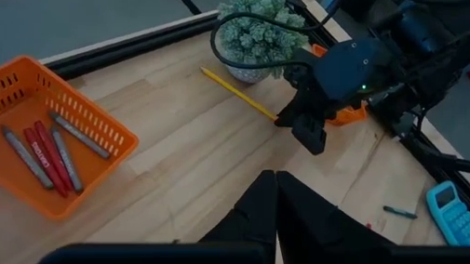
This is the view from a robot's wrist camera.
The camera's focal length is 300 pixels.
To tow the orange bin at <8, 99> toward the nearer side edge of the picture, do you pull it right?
no
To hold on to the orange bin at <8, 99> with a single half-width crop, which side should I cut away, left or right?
right
